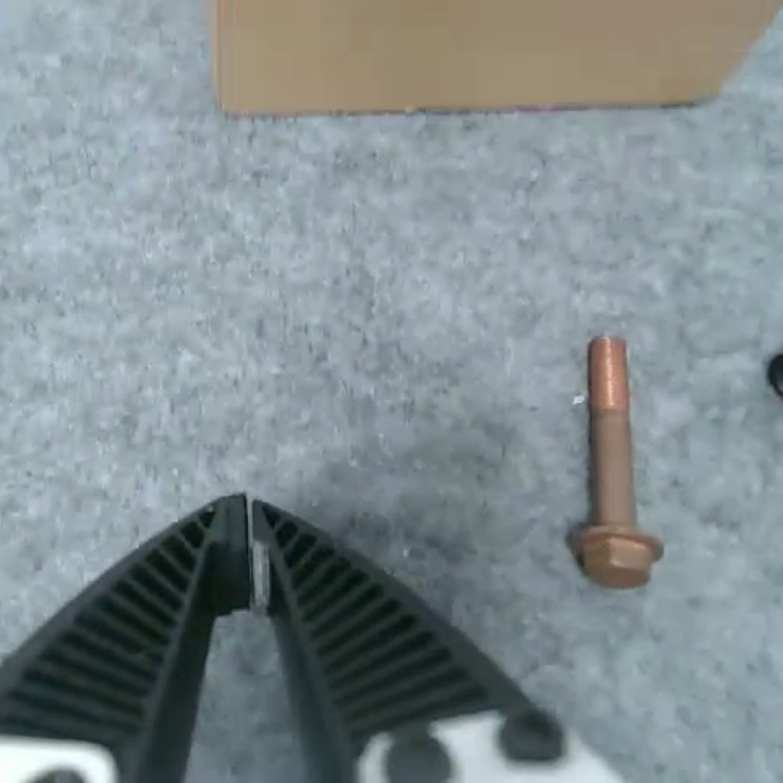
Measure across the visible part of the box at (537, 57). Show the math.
Actual size ≈ 18.5 cm
Edge pixels: (212, 57), (743, 57)
Size in pixels = 743 − 212 = 531 px
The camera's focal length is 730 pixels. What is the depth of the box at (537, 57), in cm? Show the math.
Depth = focal length × actual size / size in pixels = 730 × 18.5 / 531 = 25.4 cm
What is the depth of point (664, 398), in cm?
21.2
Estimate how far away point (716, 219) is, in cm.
24.9
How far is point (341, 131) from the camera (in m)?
0.256
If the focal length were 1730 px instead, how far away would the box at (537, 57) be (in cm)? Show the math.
Depth = focal length × actual size / size in pixels = 1730 × 18.5 / 531 = 60.3 cm
